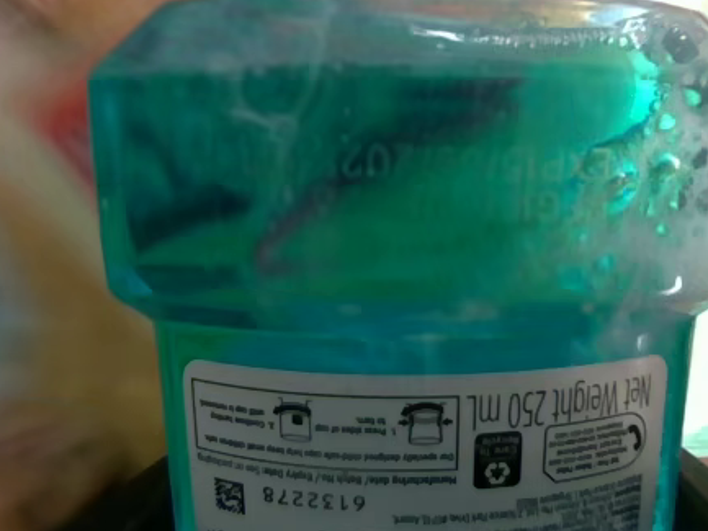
Find the distance between the bottle @ (422, 221) and the camera. Reply in plain English.
=> The distance between the lens and the bottle @ (422, 221) is 55 millimeters.
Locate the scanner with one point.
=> I don't see any scanner in this image.
